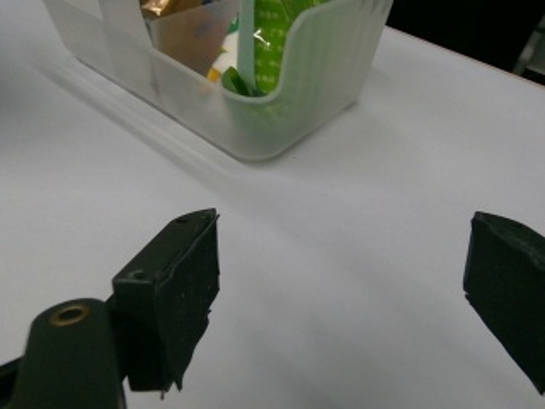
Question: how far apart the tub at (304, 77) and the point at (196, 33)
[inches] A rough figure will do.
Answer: 3 inches.

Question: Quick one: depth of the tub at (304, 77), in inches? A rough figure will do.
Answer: 8 inches.

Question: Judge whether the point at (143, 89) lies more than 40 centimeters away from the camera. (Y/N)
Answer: N.

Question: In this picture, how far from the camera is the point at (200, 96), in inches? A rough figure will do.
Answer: 8 inches.

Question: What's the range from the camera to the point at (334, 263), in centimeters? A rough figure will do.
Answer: 18 centimeters.

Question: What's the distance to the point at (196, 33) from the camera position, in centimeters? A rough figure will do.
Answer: 24 centimeters.

